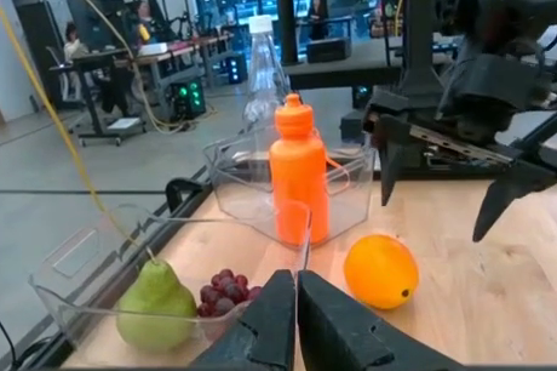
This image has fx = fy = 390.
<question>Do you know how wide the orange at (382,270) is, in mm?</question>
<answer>approx. 73 mm</answer>
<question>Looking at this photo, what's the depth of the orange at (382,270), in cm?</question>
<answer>approx. 38 cm</answer>
